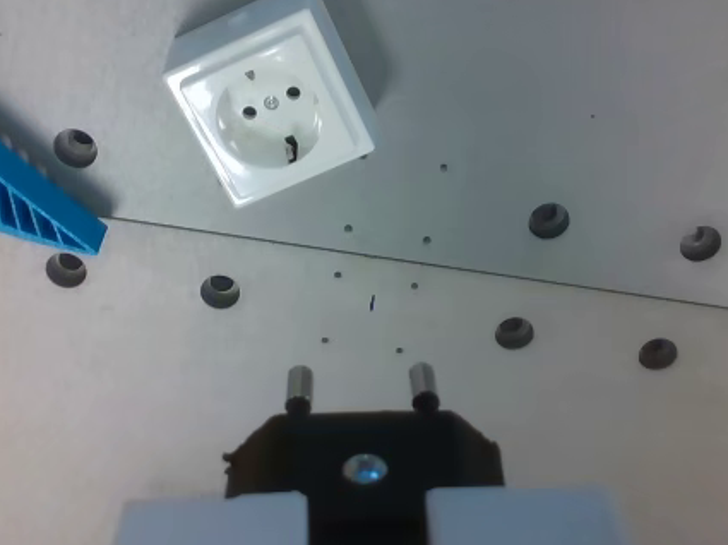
Seen from the camera, the white socket at (273, 95) lies at a depth of 39.7 cm.
The camera sees the drilled grey metal plate at (612, 40) at a depth of 42.7 cm.
The distance from the camera to point (677, 69) comes out to 43.5 cm.
From where the picture was taken, point (478, 389) is about 51.0 cm away.
The distance from the camera to point (319, 89) comes out to 38.0 cm.
Point (441, 141) has a depth from the camera of 44.5 cm.
Of the two, point (667, 47) and point (83, 516), the farther is point (83, 516).
